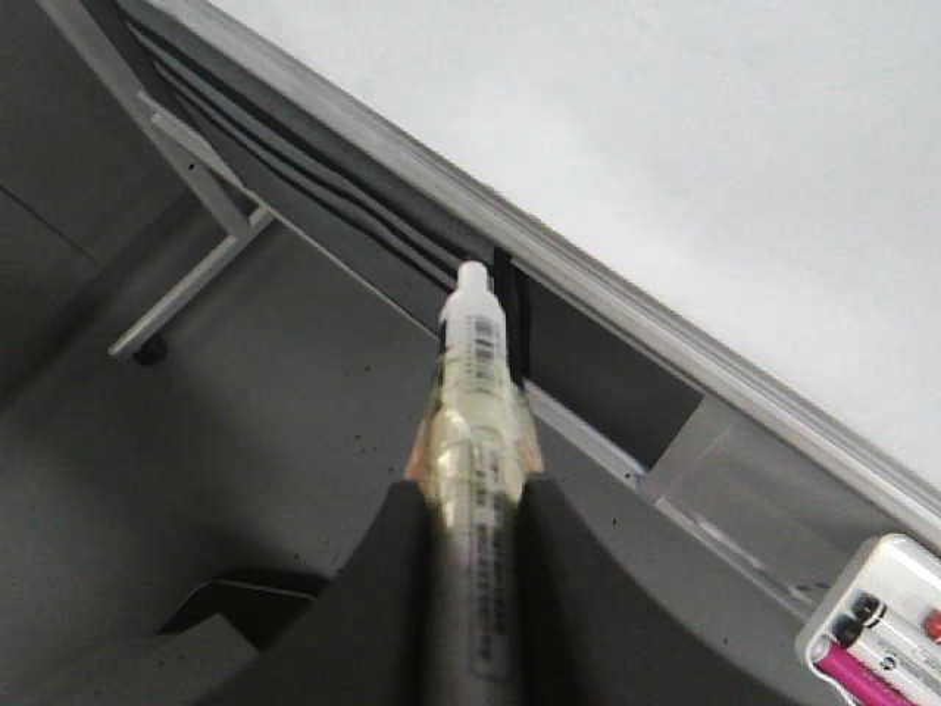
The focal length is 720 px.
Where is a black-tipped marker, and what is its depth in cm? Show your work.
Location: (879, 661)
Edges: (878, 676), (900, 648)
Size in pixels = sqrt((900 - 878)^2 + (676 - 648)^2) = 36 px
Physical size: about 1.8 cm
Distance = focal length * physical size / size in pixels = 720 * 1.8 / 36 = 36.0 cm
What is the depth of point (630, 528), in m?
1.048
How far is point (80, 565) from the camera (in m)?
1.124
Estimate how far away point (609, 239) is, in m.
0.282
